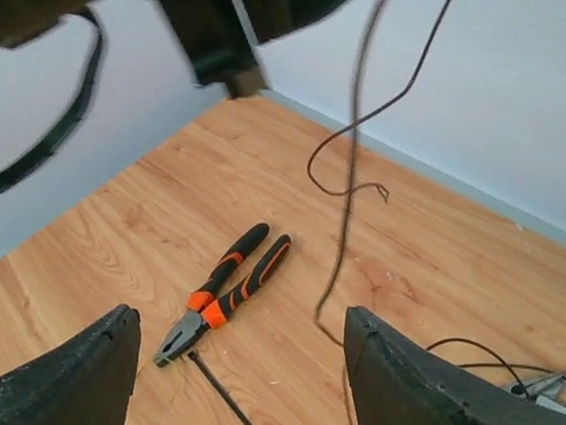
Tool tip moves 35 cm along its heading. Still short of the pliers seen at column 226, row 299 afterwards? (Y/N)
N
